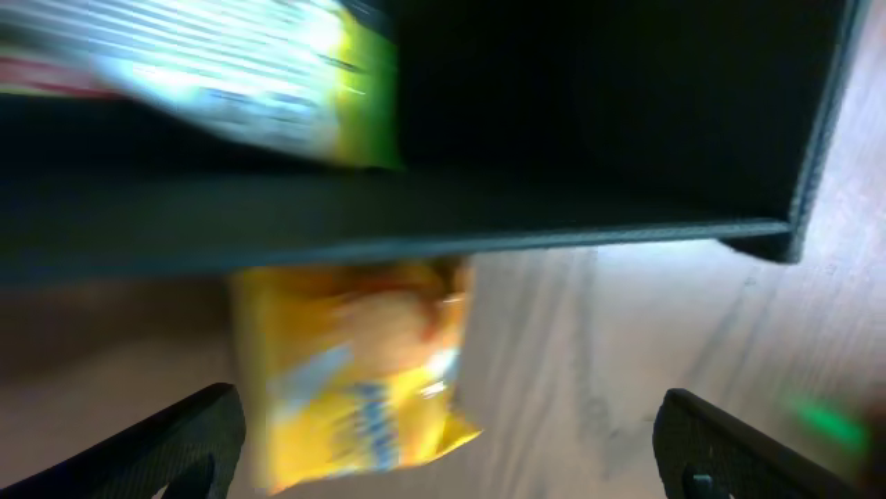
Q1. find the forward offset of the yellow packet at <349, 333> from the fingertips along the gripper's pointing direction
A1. around 0.014 metres

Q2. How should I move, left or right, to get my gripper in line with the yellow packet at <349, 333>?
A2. left

